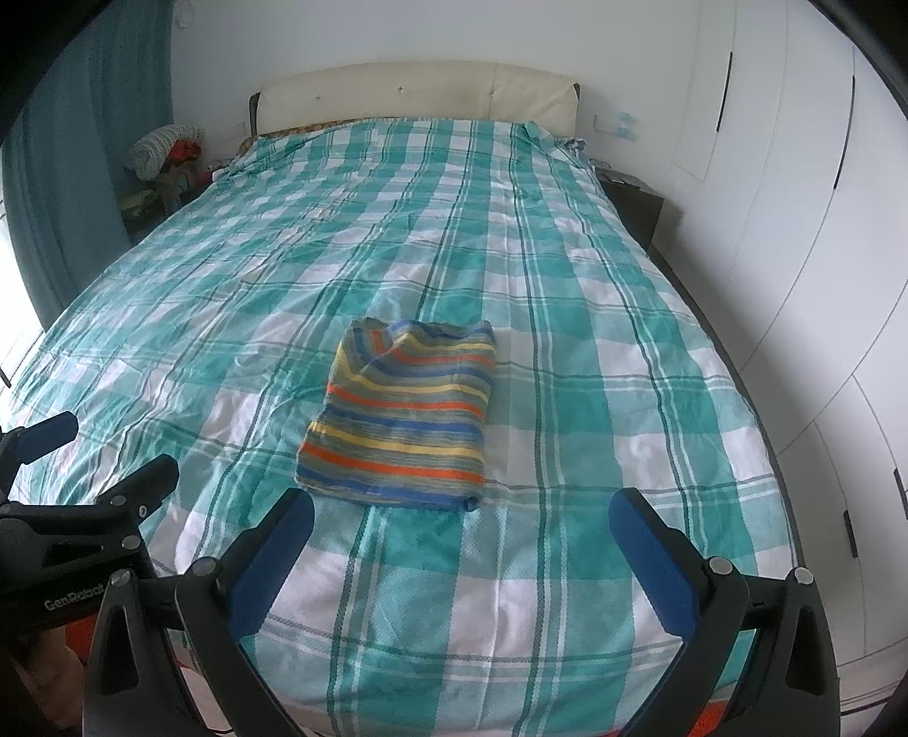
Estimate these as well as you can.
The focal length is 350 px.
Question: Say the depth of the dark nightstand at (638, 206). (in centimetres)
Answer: 128.9 cm

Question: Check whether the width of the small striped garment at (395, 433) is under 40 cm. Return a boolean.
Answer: true

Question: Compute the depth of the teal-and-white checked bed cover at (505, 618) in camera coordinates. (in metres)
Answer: 0.243 m

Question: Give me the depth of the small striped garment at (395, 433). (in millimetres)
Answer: 339 mm

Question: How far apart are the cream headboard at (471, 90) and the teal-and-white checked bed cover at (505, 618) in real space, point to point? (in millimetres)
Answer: 1744 mm

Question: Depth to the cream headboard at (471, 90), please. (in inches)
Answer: 44.1 in

